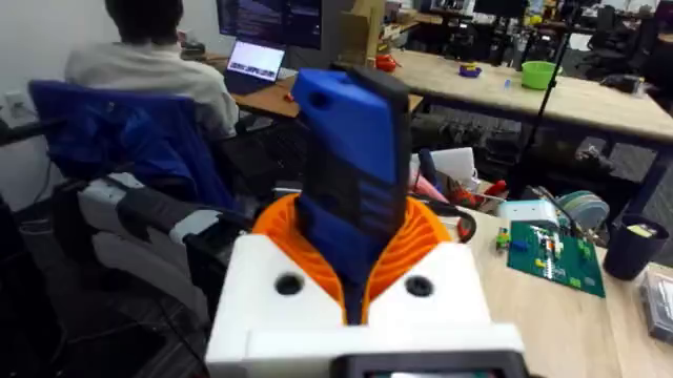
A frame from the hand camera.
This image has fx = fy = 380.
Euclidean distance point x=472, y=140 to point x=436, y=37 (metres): 1.5
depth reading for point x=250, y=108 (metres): 1.6
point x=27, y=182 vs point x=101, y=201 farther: point x=27, y=182
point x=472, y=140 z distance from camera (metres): 2.7
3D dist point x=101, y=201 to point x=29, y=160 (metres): 2.0
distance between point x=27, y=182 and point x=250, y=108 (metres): 1.3
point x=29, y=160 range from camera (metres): 2.0
